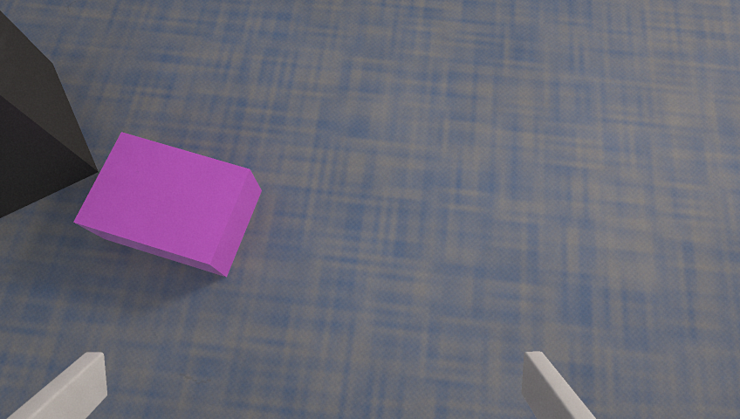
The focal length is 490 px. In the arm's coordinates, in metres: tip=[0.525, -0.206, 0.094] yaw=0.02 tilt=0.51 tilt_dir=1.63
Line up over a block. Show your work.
Block: at (171, 203)
Spot straight below the gripper: (333, 375)
Gap right in the image ≈ -0.060 m
Gap up in the image ≈ 0.060 m
Image right, in the arm's axes = (cos(yaw), sin(yaw)) = (cos(0.02), sin(0.02)) = (1.000, 0.020)
Image up, in the arm's axes = (-sin(yaw), cos(yaw)) = (-0.020, 1.000)
Move = gap right × image right + gap up × image up = -0.060 × (1.000, 0.020) + 0.060 × (-0.020, 1.000) = (-0.061, 0.059) m
New position = tip + move = (0.525, -0.206) + (-0.061, 0.059) = (0.464, -0.147) m
Length of the move = √((-0.061)² + 0.059²) = 0.085 m
Already lined up (within 0.02 m)? 0.085 ≥ 0.02, so no
